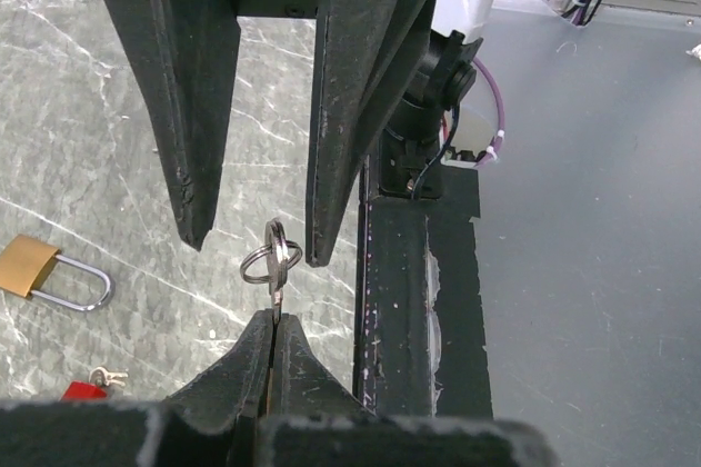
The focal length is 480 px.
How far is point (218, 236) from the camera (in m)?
0.500
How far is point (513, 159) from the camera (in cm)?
56.5
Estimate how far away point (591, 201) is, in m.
0.545
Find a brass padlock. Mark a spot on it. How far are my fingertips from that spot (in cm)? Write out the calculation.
Where the fingertips would meet: at (280, 324), depth ≈ 14.9 cm
Brass padlock: at (28, 259), depth ≈ 45.9 cm
Ahead = object depth − fingertip depth = 45.9 − 14.9 = 31.0 cm
Right of the fingertips ≈ -25.6 cm
Down from the fingertips ≈ -2.5 cm
Distance = √(ahead² + right² + down²) = √(31.0² + (-25.6)² + (-2.5)²) = 40.3 cm
